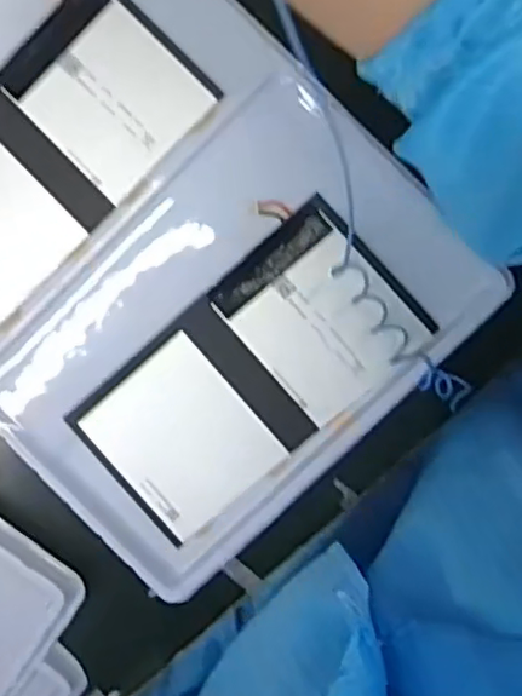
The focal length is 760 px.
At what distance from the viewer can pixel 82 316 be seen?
15.34 inches

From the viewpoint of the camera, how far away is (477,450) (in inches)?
13.58

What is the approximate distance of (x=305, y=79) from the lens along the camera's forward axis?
1.197 feet

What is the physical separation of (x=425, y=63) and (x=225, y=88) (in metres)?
0.128

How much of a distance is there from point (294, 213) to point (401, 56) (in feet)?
0.382

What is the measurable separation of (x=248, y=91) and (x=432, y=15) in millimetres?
127

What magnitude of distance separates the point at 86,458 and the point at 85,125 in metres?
0.173

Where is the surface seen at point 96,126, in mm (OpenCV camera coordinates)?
(-83, -112, 371)

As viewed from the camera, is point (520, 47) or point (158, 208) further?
point (158, 208)

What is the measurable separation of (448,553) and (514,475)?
4.0 centimetres

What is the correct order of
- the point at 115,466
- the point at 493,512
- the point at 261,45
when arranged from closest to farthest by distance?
the point at 493,512, the point at 261,45, the point at 115,466

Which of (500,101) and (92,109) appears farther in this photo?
(92,109)

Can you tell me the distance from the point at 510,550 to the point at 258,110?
22.3 centimetres

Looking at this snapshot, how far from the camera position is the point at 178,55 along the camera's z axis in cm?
36.8

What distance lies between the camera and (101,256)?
0.383 metres

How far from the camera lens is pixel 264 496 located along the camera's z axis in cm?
40.6

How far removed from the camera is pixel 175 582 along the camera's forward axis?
1.337 feet

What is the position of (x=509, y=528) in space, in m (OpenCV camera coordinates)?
(0.088, 0.064, 0.293)

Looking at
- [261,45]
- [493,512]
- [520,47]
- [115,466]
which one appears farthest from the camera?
[115,466]

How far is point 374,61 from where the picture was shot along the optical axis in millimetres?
294

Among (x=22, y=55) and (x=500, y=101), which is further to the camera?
(x=22, y=55)

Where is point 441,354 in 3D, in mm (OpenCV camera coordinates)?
(88, 2, 393)

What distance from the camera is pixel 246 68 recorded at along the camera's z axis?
364 mm
